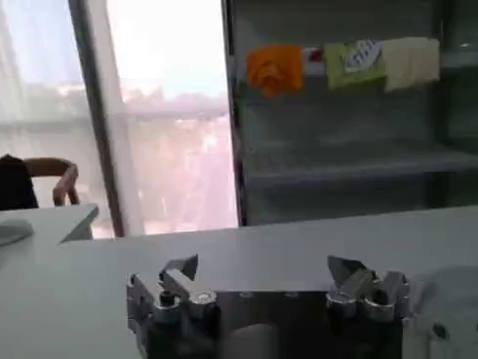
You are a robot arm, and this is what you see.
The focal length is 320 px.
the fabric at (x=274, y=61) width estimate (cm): 18.1
